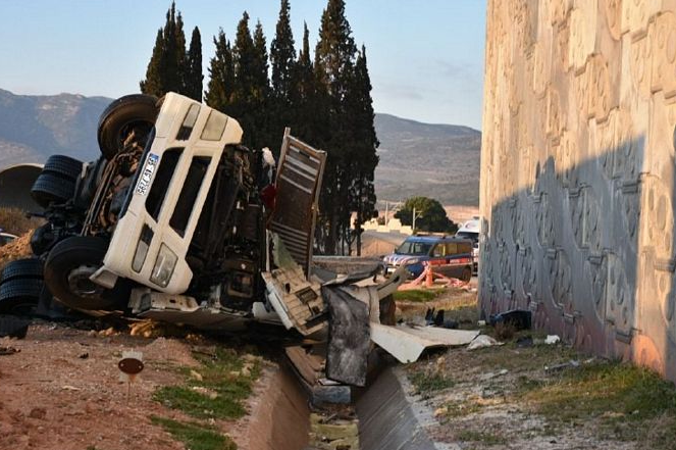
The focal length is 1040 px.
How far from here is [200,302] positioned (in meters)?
14.1

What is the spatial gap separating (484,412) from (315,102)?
38.2m

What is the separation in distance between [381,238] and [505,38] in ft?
189

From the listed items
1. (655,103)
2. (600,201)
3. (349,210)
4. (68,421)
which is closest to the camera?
(68,421)

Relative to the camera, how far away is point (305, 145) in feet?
51.9

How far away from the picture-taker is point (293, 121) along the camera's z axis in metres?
46.8

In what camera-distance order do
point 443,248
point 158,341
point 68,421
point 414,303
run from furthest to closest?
point 443,248
point 414,303
point 158,341
point 68,421

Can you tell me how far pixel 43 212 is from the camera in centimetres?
1737

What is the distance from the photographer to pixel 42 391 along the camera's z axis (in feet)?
30.2

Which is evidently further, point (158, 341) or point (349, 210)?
point (349, 210)

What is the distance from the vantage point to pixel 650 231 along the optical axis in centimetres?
961

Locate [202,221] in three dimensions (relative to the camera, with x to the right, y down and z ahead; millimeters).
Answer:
(-1816, -41, 13967)

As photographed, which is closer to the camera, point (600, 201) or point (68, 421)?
point (68, 421)

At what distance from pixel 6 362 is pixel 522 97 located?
33.1ft

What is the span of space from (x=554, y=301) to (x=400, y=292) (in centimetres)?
1450

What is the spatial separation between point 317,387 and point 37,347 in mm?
6174

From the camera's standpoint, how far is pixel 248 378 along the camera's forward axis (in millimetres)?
12885

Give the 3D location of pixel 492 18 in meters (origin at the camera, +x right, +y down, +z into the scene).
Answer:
(3.36, -4.47, 22.70)

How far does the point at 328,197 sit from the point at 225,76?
742 centimetres

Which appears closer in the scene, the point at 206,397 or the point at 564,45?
the point at 206,397

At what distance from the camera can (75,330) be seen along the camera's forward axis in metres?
14.8

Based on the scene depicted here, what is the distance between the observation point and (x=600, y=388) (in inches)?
378

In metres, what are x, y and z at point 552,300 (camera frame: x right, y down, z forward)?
(2.93, 1.03, 14.30)
